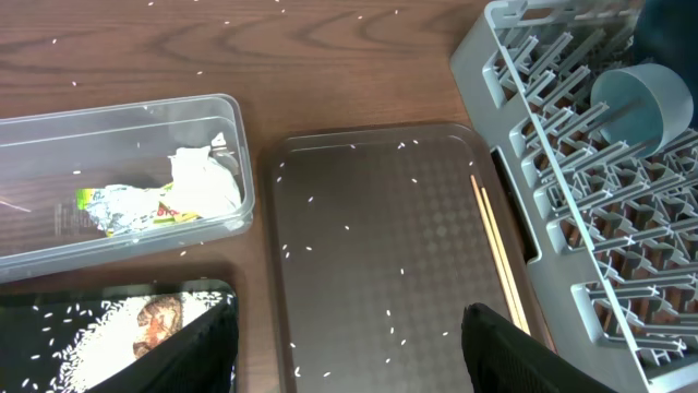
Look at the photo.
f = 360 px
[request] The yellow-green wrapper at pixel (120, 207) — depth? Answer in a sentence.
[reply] That's 0.352 metres.
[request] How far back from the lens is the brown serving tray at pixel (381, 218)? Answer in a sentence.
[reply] The brown serving tray at pixel (381, 218) sits about 0.433 metres away.
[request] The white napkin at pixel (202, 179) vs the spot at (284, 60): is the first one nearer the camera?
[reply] Yep.
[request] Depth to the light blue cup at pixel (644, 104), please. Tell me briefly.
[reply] Somewhere near 0.416 metres.
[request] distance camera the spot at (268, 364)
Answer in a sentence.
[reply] I'd say 0.367 metres.
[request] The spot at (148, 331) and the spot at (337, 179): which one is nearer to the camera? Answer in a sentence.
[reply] The spot at (148, 331) is closest.
